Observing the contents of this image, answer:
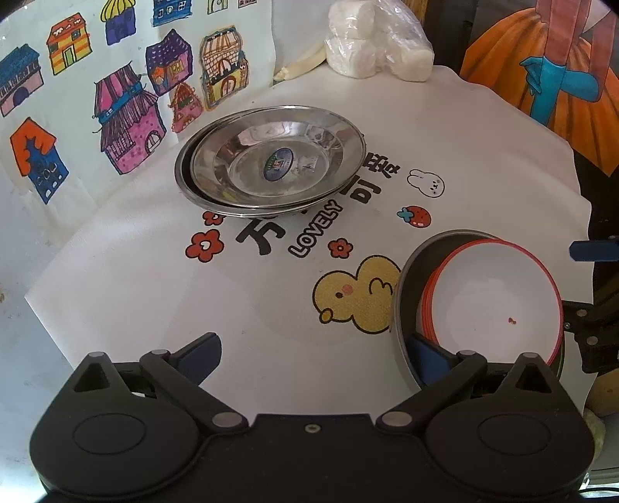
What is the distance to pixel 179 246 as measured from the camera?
22.0 centimetres

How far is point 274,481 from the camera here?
4.1cm

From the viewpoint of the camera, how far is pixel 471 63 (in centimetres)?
59.1

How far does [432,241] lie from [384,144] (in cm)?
18.8

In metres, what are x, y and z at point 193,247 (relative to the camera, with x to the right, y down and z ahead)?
(-0.096, -0.016, 0.220)

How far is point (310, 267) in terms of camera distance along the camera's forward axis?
0.702ft

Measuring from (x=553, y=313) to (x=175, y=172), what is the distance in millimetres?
301

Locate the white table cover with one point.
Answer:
(270, 329)

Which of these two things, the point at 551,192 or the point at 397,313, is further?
the point at 551,192

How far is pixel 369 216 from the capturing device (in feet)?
0.799

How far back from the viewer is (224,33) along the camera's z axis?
0.255 meters

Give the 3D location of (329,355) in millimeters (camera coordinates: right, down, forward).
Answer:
(11, 57, 179)

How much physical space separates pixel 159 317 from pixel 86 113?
200 mm

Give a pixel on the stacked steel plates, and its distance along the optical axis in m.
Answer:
(270, 158), 0.268 m

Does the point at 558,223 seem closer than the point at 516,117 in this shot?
Yes

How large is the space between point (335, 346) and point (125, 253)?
7.46 inches

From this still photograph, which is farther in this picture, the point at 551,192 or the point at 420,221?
the point at 551,192

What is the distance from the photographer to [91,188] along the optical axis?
0.725ft

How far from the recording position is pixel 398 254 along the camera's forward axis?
224mm
